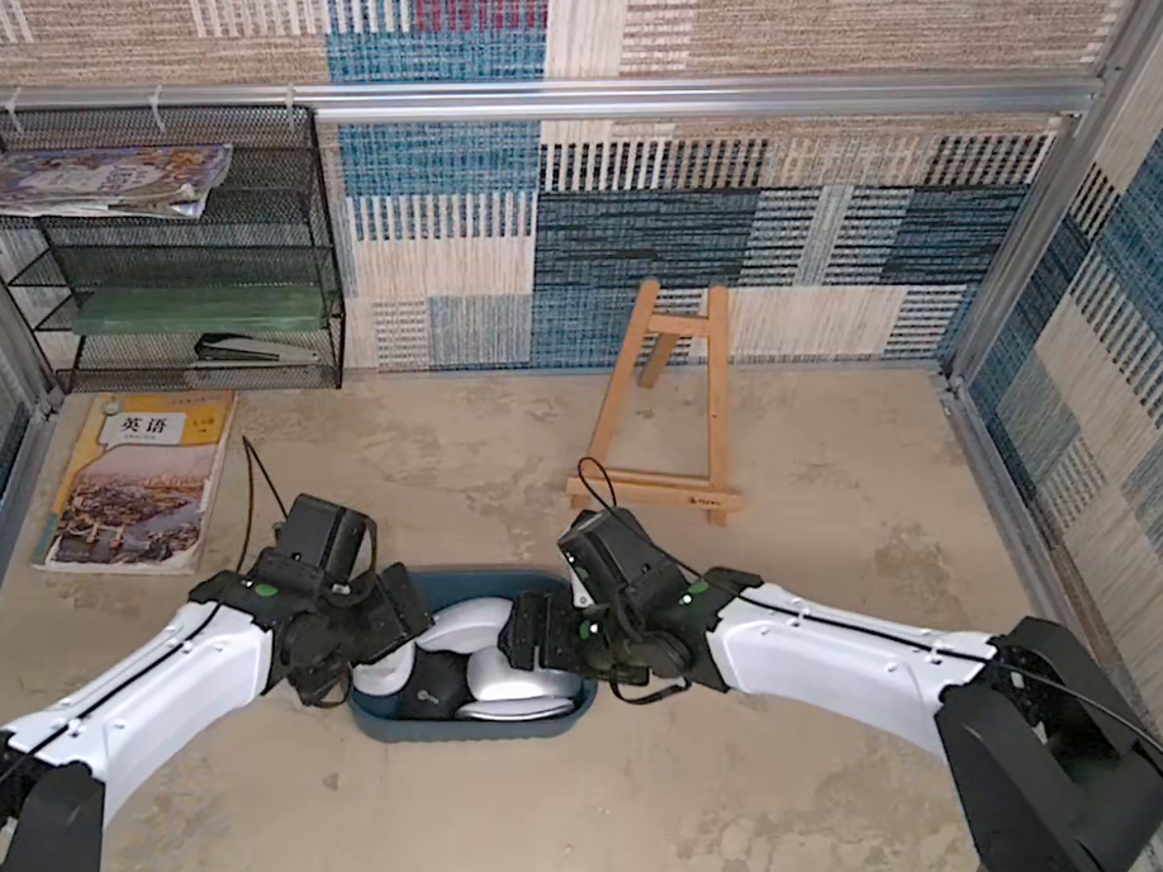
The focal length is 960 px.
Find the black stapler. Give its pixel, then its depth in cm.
(216, 345), 111.7 cm
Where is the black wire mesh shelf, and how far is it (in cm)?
(214, 297), 113.2 cm
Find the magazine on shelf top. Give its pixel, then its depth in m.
(63, 181), 0.884 m
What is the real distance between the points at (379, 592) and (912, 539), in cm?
62.2
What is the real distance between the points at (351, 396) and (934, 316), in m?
0.741
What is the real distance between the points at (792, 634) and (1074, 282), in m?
0.698
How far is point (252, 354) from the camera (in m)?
1.114
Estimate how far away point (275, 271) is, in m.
1.134
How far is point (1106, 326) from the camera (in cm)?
98.9
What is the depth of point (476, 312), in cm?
119.7
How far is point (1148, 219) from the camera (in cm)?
92.3
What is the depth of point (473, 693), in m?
0.922
